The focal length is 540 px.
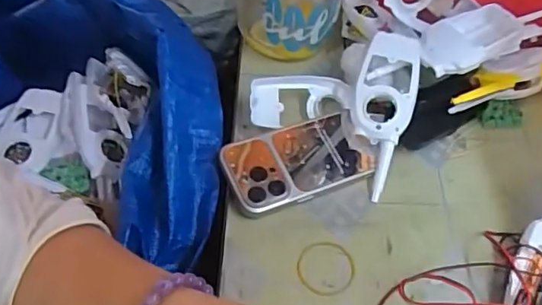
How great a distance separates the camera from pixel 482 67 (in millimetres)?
549

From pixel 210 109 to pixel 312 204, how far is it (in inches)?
5.50

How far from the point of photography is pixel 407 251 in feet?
1.50

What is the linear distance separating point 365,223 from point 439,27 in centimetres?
22.6

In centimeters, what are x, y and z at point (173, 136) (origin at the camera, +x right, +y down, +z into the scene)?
(-8.7, -1.4, 49.2)

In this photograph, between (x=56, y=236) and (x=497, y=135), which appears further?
(x=497, y=135)

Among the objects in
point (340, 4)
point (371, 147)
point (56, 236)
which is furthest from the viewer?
point (340, 4)

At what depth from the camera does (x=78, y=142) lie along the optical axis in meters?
0.57

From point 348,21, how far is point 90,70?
29.7 cm

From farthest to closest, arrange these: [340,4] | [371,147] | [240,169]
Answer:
[340,4] → [371,147] → [240,169]

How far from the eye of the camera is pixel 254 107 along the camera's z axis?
536 mm

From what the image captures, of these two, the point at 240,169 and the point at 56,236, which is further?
the point at 240,169

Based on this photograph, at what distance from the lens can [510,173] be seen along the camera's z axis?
1.711 ft

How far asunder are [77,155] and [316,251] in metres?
0.28

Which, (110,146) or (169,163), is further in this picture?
(110,146)

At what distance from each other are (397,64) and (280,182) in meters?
0.17

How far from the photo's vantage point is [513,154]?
1.761 feet

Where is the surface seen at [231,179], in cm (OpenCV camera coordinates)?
(-3.5, 2.3, 47.9)

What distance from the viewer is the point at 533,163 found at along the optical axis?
528 millimetres

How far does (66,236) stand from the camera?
1.198ft

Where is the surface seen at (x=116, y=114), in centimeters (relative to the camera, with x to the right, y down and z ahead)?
(-15.5, -3.8, 55.6)

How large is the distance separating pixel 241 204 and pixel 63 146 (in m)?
0.23

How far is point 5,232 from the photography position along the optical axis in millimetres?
325
